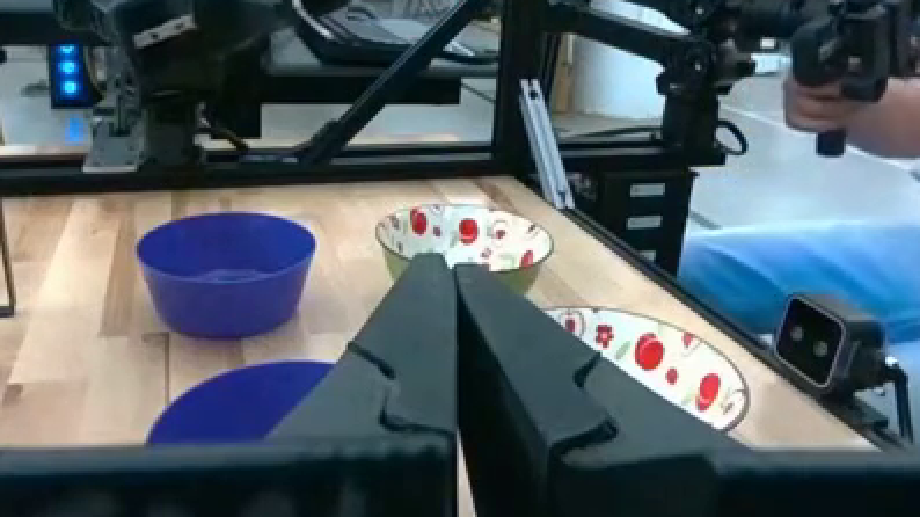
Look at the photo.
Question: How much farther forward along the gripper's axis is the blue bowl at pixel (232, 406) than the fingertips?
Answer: 19.7 centimetres

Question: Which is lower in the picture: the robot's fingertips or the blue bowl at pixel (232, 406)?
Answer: the blue bowl at pixel (232, 406)

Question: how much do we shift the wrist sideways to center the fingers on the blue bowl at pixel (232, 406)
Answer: left by 8.6 centimetres

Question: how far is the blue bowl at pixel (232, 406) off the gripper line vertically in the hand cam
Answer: down by 17.4 centimetres

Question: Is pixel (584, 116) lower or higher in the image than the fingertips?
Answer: higher

